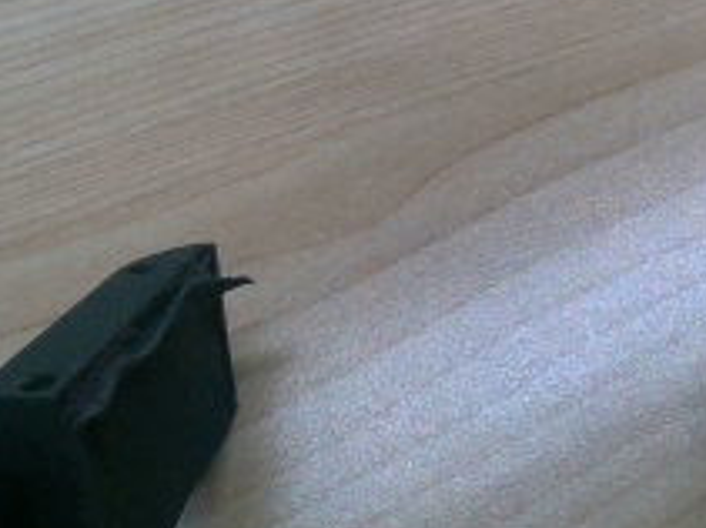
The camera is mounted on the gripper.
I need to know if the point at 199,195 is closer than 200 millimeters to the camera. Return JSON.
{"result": true}
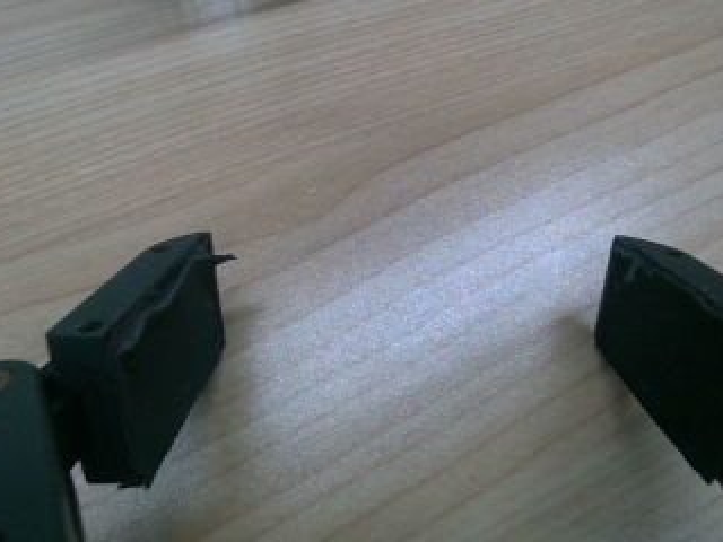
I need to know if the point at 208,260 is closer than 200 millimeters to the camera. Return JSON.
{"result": true}
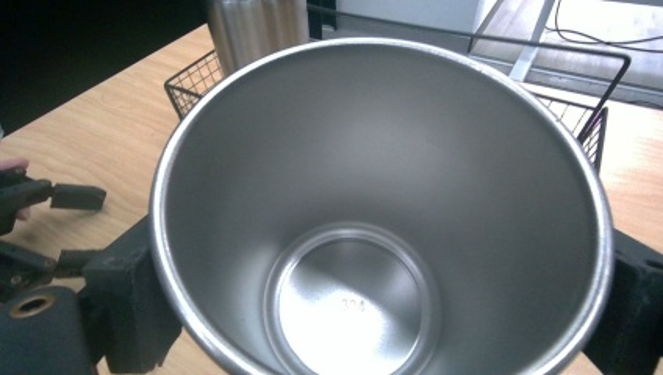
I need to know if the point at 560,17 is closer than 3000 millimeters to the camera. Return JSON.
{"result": true}
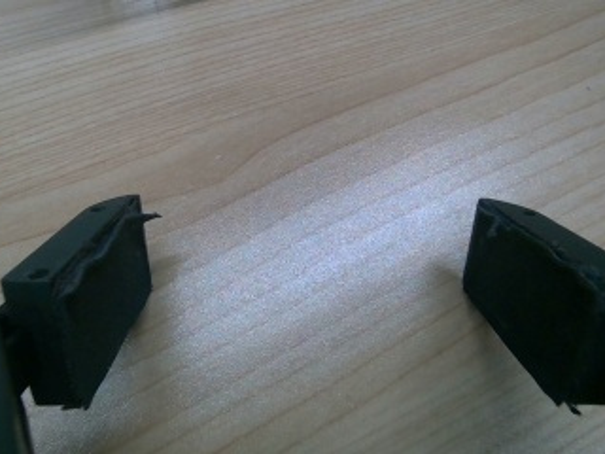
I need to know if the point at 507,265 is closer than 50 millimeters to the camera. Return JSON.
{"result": false}
